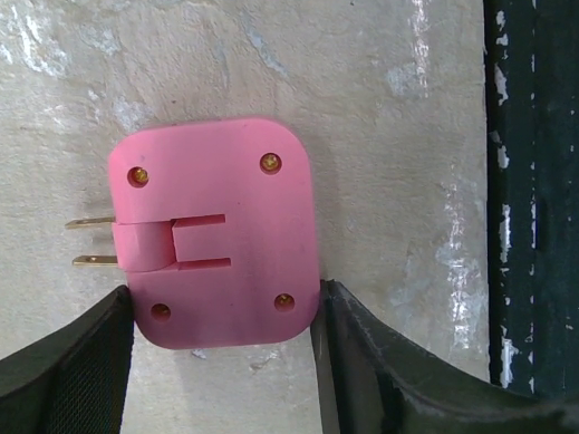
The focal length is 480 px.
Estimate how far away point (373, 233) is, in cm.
15.0
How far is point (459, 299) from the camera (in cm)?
15.5
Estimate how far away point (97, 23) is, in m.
0.14
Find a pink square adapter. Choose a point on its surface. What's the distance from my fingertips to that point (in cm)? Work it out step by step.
Where the fingertips would meet: pixel (233, 289), depth ~ 14.8 cm
Pink square adapter: pixel (214, 229), depth ~ 13.6 cm
Ahead = object depth - fingertip depth = 13.6 - 14.8 = -1.2 cm
Right of the fingertips ~ -0.5 cm
Down from the fingertips ~ -1.9 cm
Total distance = sqrt(ahead**2 + right**2 + down**2) = sqrt((-1.2)**2 + (-0.5)**2 + (-1.9)**2) = 2.3 cm
